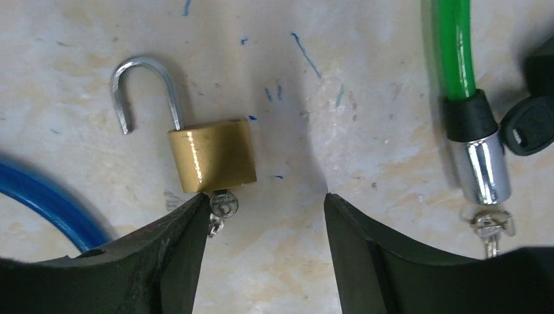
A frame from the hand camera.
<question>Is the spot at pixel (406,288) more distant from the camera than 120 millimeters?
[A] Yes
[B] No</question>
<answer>B</answer>
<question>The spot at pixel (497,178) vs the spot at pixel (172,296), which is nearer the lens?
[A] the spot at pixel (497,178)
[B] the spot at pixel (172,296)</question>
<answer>B</answer>
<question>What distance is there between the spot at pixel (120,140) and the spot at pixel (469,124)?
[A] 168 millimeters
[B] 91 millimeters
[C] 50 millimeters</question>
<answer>A</answer>
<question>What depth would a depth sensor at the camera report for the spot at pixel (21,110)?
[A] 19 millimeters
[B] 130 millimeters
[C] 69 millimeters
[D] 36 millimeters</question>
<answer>B</answer>
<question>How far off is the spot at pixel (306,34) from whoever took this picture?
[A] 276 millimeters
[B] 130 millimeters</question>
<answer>B</answer>
